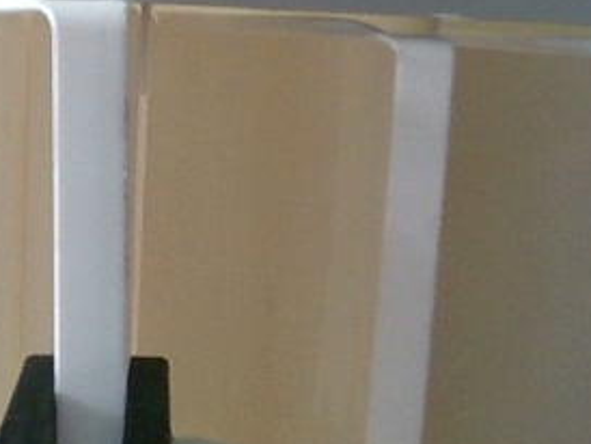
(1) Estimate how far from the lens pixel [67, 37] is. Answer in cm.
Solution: roughly 14.1 centimetres
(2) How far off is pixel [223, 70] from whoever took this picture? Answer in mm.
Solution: roughly 204 millimetres
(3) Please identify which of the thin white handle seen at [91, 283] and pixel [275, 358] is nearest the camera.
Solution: the thin white handle seen at [91, 283]
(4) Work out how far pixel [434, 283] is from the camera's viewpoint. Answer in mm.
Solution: roughly 191 millimetres
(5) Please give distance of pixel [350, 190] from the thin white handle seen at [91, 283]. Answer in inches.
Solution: roughly 3.7 inches
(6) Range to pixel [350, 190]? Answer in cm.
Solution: roughly 22.0 centimetres
